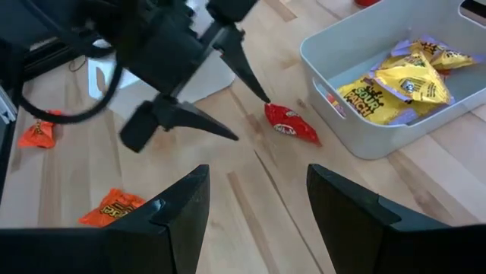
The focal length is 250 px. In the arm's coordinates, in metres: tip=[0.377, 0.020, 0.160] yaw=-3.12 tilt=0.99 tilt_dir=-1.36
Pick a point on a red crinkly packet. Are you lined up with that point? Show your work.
Red crinkly packet: pixel (287, 122)
Spot straight below the gripper: (299, 247)
Error right in the image ≈ 0.005 m (as if seen from straight overhead; perspective puts the point's pixel left of the landing spot)
Error up in the image ≈ 0.131 m
Image right, in the arm's axes = (cos(yaw), sin(yaw)) = (cos(-3.12), sin(-3.12)) = (-1.000, -0.022)
Image up, in the arm's axes = (-sin(yaw), cos(yaw)) = (0.022, -1.000)
Move = error right × image right + error up × image up = 0.005 × (-1.000, -0.022) + 0.131 × (0.022, -1.000) = (-0.002, -0.131) m
New position = tip + move = (0.377, 0.020) + (-0.002, -0.131) = (0.375, -0.111) m
Distance to move = √((-0.002)² + (-0.131)²) = 0.131 m
Lined up (within 0.02 m)? 0.131 ≥ 0.02, so no
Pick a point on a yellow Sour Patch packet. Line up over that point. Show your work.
Yellow Sour Patch packet: pixel (382, 109)
Spot straight below the gripper: (299, 247)
Error right in the image ≈ 0.107 m
Error up in the image ≈ 0.127 m
Image right, in the arm's axes = (cos(yaw), sin(yaw)) = (cos(-3.12), sin(-3.12)) = (-1.000, -0.022)
Image up, in the arm's axes = (-sin(yaw), cos(yaw)) = (0.022, -1.000)
Move = error right × image right + error up × image up = 0.107 × (-1.000, -0.022) + 0.127 × (0.022, -1.000) = (-0.104, -0.129) m
New position = tip + move = (0.377, 0.020) + (-0.104, -0.129) = (0.273, -0.109) m
Distance to move = √((-0.104)² + (-0.129)²) = 0.166 m
Lined up before the move (within 0.02 m)? 0.166 ≥ 0.02, so no
